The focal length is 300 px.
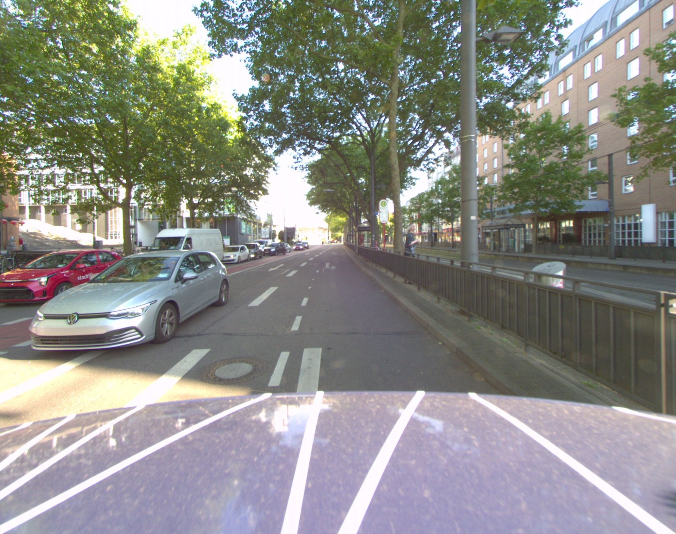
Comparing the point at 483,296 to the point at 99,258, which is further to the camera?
the point at 99,258

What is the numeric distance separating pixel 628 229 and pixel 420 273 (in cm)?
4100

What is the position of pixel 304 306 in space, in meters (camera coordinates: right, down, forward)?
(-0.91, 1.00, 7.78)

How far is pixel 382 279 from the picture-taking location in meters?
11.4

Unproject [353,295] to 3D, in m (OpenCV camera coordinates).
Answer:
(0.41, 0.84, 9.26)

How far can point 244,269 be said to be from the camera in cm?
1834

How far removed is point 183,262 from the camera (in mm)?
5786

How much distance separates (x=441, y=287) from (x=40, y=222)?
80805mm

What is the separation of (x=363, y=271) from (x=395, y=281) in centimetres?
408

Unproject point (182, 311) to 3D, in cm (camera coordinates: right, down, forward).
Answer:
(-279, 78, 518)

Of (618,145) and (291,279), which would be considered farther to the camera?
(618,145)

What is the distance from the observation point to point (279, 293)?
31.9 feet

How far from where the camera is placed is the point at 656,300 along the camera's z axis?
28.3ft

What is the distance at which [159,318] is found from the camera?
451 cm

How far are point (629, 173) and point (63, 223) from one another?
90169 millimetres

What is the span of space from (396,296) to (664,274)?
12.5m

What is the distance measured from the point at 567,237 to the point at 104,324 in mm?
44861

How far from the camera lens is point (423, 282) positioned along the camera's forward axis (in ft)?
24.3

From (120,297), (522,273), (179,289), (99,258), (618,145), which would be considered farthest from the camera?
(618,145)

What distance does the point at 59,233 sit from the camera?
1991 inches

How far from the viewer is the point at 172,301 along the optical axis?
489cm

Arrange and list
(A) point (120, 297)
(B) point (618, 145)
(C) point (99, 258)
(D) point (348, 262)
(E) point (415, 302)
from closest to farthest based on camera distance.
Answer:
(A) point (120, 297) → (E) point (415, 302) → (C) point (99, 258) → (D) point (348, 262) → (B) point (618, 145)

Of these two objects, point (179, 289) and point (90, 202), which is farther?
point (90, 202)
